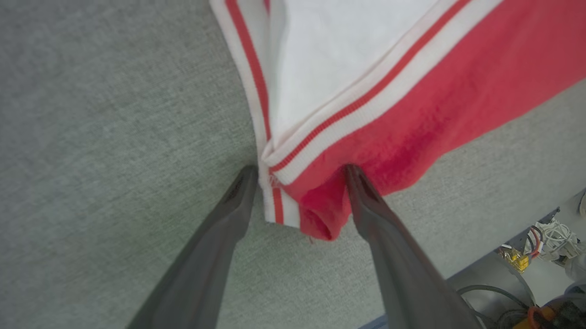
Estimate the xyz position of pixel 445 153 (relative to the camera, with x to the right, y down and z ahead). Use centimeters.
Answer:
(7.3, -0.2, 10.6)

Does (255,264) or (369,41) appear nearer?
(369,41)

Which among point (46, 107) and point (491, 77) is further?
point (491, 77)

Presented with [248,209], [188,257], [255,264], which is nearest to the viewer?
[188,257]

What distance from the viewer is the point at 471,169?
116 mm

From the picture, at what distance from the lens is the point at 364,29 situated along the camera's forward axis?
0.254 ft

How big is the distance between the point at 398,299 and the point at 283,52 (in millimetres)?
81

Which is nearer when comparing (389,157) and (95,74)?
(95,74)

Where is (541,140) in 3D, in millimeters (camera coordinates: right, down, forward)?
(141, -9, 120)

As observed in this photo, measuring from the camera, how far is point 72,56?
2.61 inches

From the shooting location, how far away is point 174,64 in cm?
7.2

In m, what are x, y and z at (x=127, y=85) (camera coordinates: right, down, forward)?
(-0.055, -0.024, 0.072)

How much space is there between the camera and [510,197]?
0.13 m

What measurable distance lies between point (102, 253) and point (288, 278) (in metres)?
0.09

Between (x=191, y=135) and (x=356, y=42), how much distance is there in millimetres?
68

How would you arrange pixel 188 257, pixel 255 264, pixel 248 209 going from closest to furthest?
pixel 188 257, pixel 248 209, pixel 255 264

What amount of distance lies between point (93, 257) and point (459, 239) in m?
0.20

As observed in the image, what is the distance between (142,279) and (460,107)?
161mm

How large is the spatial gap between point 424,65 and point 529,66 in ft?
0.19

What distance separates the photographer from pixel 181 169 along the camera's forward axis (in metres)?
0.08

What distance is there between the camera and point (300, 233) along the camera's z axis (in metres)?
0.11

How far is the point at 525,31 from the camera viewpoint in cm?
8.9

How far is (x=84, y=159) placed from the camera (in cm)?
7.7
